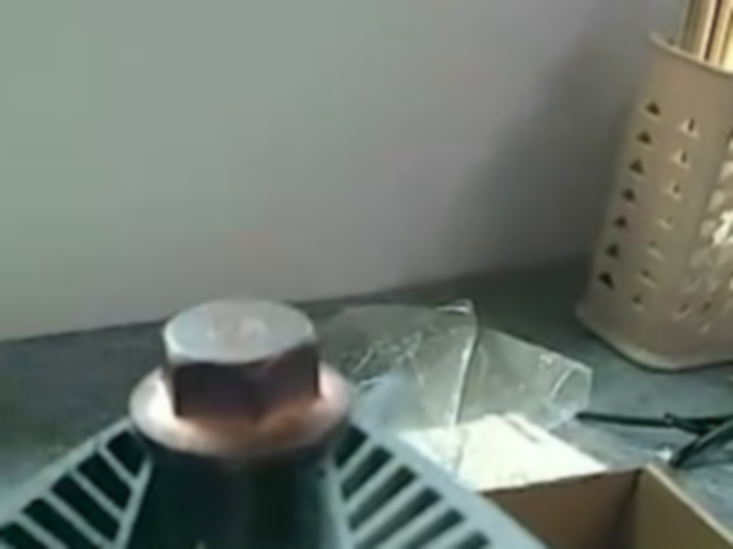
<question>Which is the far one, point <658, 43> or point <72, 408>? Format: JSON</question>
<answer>{"answer": "point <658, 43>"}</answer>
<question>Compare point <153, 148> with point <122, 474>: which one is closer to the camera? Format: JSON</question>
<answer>{"answer": "point <122, 474>"}</answer>
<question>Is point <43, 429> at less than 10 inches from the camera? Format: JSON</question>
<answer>{"answer": false}</answer>
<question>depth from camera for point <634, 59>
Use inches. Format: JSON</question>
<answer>{"answer_in": 27}</answer>
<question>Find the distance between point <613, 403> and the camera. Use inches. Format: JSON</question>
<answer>{"answer_in": 23}</answer>
